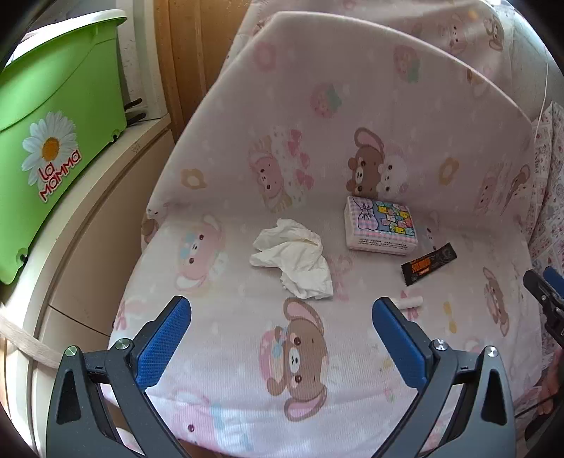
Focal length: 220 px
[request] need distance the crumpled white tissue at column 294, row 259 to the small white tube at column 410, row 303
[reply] approx. 11.6 centimeters
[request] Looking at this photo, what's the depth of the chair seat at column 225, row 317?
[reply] approx. 16.2 centimeters
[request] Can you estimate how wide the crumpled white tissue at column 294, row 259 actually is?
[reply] approx. 5.4 centimeters
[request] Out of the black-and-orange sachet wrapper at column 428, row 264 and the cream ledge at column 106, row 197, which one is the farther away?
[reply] the cream ledge
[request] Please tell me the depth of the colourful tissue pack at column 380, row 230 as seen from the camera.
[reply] approx. 18.4 centimeters
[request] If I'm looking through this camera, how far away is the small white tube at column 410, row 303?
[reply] approx. 16.5 centimeters
